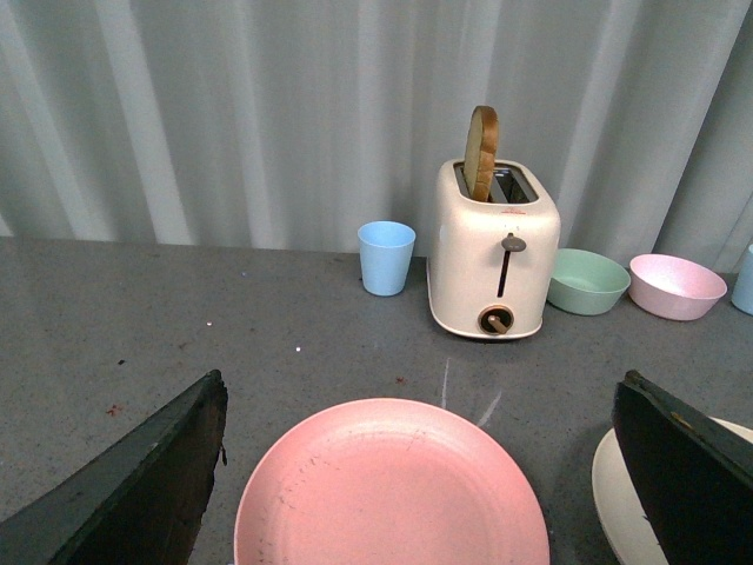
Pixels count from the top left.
Q1. What is the remaining forward travel for the fingers to reach the toaster near (491, 257) (millimeters)?
A1. 374 mm

Q2. How far does the camera sit from the pink plate near (391, 490) (millimeters)?
A2. 394 mm

Q3. Give me the side offset to the toaster near (491, 257), measured from the fingertips. Report lengths in millimeters.
A3. 115 mm right

